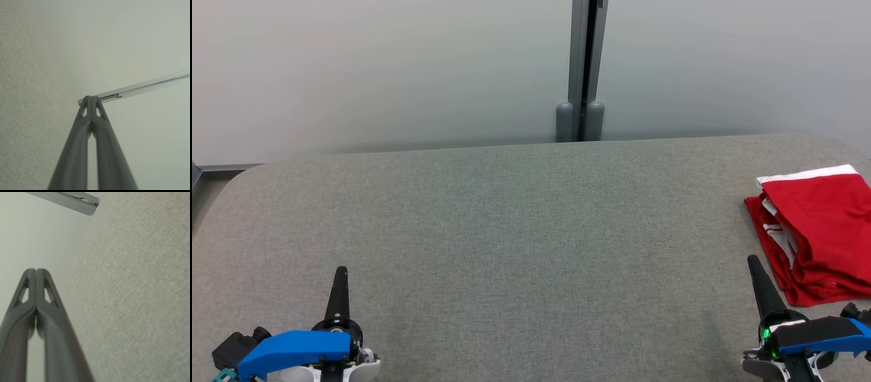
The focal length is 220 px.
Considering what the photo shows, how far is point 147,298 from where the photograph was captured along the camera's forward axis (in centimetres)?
21.7

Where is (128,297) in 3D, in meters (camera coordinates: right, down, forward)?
(0.033, 0.010, 0.239)

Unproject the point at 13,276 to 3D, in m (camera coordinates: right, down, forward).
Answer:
(-0.316, -0.040, 0.800)

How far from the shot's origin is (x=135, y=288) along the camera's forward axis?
0.234 meters

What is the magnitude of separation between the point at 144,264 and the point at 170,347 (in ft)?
0.268

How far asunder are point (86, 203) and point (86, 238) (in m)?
0.340

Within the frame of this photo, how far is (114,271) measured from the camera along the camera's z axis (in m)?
0.271

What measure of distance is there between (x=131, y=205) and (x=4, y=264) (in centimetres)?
61.0

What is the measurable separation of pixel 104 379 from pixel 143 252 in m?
0.137

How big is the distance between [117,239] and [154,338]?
0.440 ft

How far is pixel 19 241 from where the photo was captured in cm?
70.4

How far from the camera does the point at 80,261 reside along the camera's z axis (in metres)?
0.375

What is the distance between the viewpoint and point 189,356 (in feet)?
0.574

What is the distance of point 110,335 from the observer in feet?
0.815

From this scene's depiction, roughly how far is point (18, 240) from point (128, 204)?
1.694ft

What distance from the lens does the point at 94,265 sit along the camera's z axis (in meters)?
0.319

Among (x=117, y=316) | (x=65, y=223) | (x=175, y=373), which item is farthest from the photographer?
(x=65, y=223)

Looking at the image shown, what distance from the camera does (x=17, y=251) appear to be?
28.74 inches

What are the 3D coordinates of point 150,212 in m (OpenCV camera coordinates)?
(0.058, -0.080, 0.243)

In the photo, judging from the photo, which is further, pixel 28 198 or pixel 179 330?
pixel 28 198

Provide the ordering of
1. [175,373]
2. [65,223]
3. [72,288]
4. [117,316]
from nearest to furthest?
[175,373] → [117,316] → [72,288] → [65,223]

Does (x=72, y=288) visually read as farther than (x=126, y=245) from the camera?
Yes
